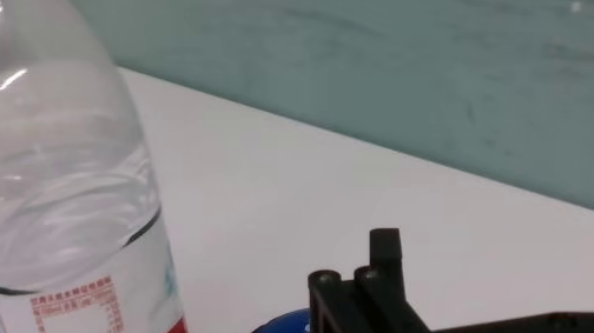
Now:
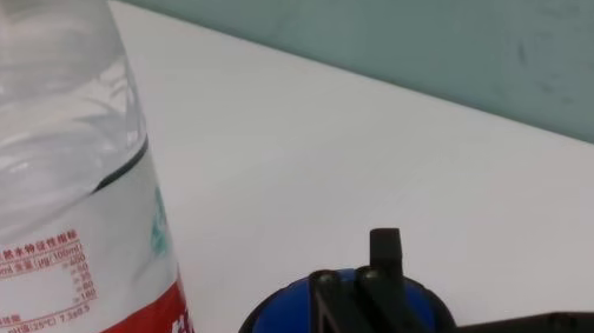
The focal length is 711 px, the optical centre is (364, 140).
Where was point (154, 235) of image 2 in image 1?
[167, 280]
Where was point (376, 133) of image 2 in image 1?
[342, 184]
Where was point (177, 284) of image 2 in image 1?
[182, 320]
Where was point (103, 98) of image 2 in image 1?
[130, 174]
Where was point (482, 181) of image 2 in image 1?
[436, 226]
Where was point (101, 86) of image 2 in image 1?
[130, 166]
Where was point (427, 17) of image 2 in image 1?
[385, 79]
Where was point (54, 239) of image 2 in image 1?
[95, 283]
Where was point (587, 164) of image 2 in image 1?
[527, 209]
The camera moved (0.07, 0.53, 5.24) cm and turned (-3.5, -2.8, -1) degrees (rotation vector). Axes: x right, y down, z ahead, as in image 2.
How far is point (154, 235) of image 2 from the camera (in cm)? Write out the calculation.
Match in image 1: (167, 280)
Lens distortion: small
With the camera's turn undone = (167, 280) rotated by (3.5, 2.8, 1) degrees = (204, 231)
Shift in x = 204 - 154 = 50 px
Pixels from centre = 204 - 364 = -160 px
Depth = (focal length * move right - pixels from centre * move ahead) / shift = (711 * 0.07 - (-160) * 5.24) / 50 = (49.77 - (-838.4)) / 50 = 888.17 / 50 = 17.8 cm
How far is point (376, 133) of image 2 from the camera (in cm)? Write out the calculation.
Match in image 1: (342, 184)
Lens distortion: small
With the camera's turn undone = (342, 184) rotated by (3.5, 2.8, 1) degrees = (376, 140)
Shift in y = 140 - 133 = 7 px, too small to triangulate
Depth ~ 46.9 cm
